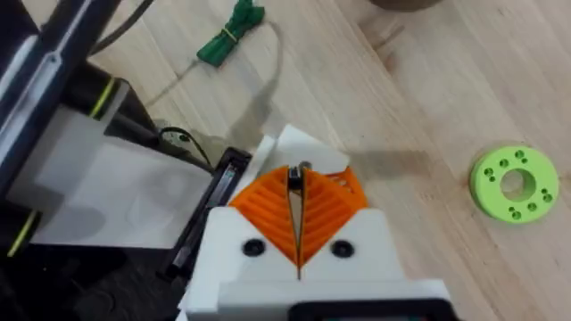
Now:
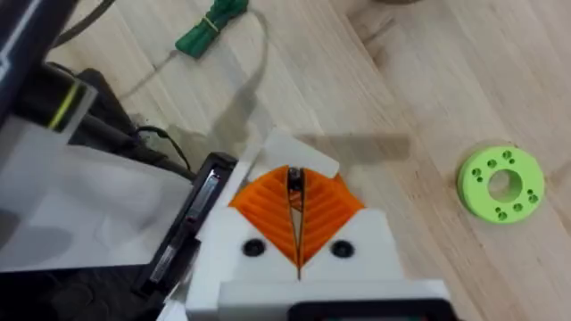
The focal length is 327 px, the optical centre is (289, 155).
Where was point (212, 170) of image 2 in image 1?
[230, 163]
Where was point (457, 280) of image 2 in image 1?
[472, 280]
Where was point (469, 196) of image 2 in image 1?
[482, 196]
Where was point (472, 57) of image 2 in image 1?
[481, 59]
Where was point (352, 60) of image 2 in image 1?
[363, 65]
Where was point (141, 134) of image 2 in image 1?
[165, 134]
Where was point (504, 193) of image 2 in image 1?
[518, 192]
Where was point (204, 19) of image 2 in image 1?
[224, 29]
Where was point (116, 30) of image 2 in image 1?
[143, 43]
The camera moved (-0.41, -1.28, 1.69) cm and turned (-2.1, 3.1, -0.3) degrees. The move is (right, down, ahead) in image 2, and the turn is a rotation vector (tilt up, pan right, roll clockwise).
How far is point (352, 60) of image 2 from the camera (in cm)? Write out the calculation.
Match in image 1: (363, 65)
Lens distortion: small
Corrected for the turn = (363, 65) rotated by (2.1, -3.1, 0.3) degrees = (346, 53)
Parallax in y = 53 - 60 = -7 px, too small to triangulate
Estimated depth ≈ 38.5 cm
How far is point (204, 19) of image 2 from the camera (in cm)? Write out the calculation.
Match in image 1: (224, 29)
Lens distortion: small
Corrected for the turn = (224, 29) rotated by (2.1, -3.1, 0.3) degrees = (205, 13)
Parallax in y = 13 - 19 = -6 px, too small to triangulate
Estimated depth ≈ 36.9 cm
